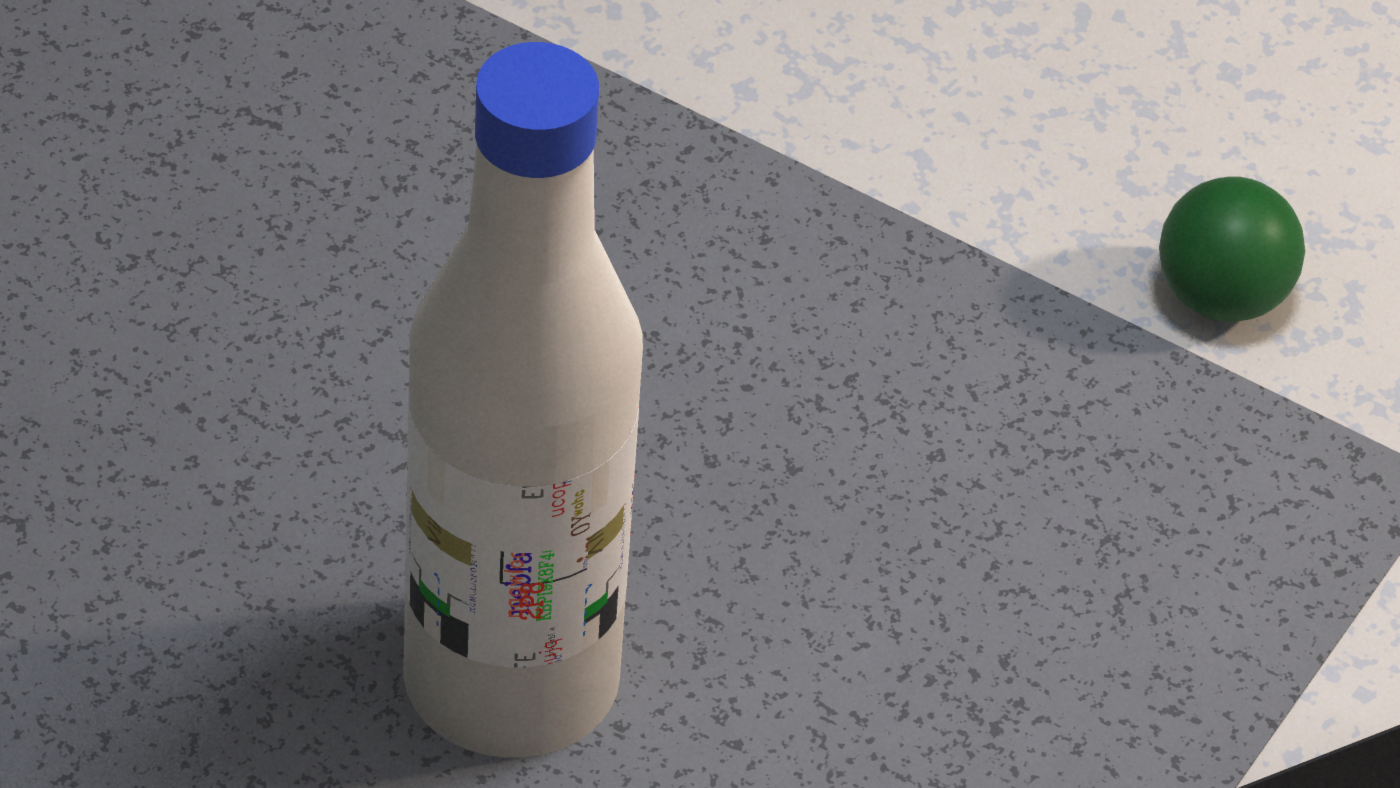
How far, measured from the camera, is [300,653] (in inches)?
56.87

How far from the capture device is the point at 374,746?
1.43 meters

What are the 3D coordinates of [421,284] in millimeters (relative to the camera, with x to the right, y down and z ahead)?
(-82, -32, 1538)

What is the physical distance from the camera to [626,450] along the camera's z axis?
4.441 feet

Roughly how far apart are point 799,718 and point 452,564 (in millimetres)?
124

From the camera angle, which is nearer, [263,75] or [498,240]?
[498,240]

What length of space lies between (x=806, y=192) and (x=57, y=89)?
22.9cm

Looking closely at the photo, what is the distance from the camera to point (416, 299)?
60.38 inches

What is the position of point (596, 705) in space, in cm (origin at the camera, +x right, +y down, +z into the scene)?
(-2.8, 8.5, 142.5)

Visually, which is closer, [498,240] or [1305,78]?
[498,240]

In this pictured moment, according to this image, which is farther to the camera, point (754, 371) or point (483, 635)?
point (754, 371)

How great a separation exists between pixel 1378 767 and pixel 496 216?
12.24 inches

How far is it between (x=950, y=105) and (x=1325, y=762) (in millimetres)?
272

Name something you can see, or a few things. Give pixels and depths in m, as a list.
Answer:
- bottle (522, 432): 1.322 m

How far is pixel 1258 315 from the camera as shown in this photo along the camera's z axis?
1533 mm

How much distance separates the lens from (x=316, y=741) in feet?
4.67

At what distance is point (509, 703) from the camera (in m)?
1.41

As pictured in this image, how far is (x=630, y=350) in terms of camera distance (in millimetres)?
1332
